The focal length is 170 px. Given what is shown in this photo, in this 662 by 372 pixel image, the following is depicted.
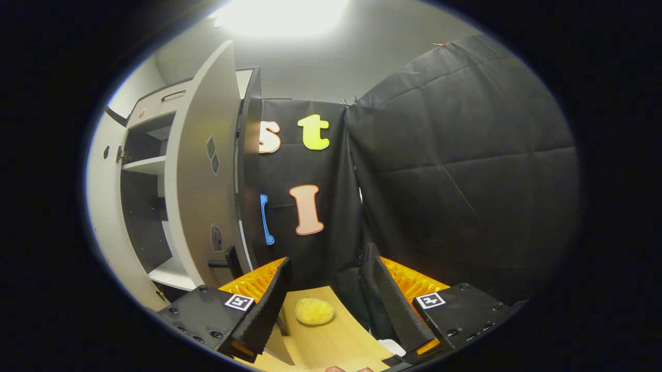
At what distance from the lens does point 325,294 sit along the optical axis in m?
0.71

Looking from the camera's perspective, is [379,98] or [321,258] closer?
[379,98]

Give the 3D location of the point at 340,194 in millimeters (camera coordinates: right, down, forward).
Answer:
(50, 26, 944)

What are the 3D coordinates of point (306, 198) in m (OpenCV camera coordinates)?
(-0.133, 0.048, 0.858)

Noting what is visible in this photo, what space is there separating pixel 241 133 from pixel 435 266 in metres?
0.78

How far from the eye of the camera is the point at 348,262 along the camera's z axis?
2.881ft

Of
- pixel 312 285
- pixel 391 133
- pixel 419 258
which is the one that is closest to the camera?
pixel 419 258

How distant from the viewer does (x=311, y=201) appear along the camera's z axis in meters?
0.87

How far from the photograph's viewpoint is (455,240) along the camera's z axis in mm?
409

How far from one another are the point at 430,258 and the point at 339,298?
683mm

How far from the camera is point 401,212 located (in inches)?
25.53

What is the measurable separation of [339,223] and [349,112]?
81.6 centimetres

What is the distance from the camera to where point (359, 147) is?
0.88 meters

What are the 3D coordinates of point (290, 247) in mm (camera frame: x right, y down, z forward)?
(-220, 345, 815)

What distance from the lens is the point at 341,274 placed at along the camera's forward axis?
0.88m

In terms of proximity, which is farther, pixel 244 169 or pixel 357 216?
pixel 357 216

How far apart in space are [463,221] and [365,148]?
61.9 centimetres

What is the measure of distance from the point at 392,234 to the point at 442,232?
0.912 ft

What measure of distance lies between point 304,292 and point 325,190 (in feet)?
2.19

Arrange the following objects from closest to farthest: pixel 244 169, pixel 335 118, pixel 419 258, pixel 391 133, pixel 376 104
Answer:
pixel 244 169 → pixel 419 258 → pixel 391 133 → pixel 376 104 → pixel 335 118

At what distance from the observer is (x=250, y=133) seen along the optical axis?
1.264 ft

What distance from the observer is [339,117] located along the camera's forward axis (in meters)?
1.02

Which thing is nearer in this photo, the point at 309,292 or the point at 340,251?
the point at 309,292
